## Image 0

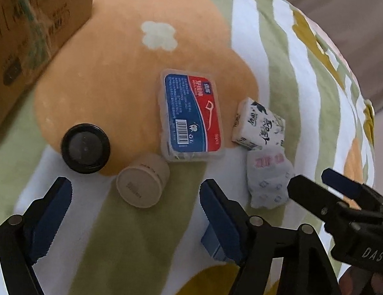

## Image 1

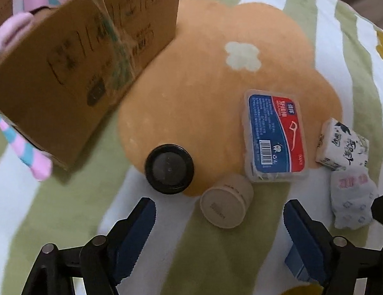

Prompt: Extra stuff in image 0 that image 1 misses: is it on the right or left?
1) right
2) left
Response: 1

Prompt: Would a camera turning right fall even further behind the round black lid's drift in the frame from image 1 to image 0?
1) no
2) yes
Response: 2

